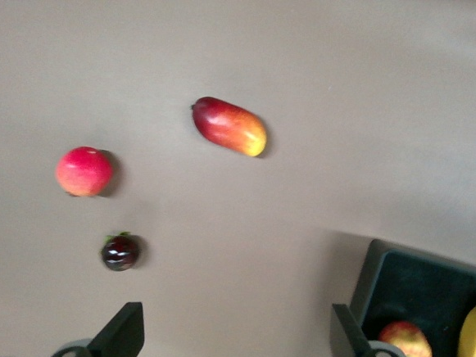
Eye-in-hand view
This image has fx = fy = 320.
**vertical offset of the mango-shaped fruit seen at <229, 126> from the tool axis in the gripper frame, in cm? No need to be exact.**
14 cm up

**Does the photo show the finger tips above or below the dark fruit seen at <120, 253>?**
below

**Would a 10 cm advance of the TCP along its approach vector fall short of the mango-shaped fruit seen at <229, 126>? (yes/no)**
yes

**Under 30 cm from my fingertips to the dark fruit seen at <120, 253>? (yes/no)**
no

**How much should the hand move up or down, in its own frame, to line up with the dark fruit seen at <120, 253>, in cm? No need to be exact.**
5 cm down

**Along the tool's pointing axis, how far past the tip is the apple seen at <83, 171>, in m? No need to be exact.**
about 0.32 m

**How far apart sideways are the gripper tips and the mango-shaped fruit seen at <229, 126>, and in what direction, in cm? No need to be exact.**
3 cm left

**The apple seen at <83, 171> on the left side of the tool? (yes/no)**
yes

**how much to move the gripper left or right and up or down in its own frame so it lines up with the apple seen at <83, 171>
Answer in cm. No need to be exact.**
25 cm left, 8 cm up

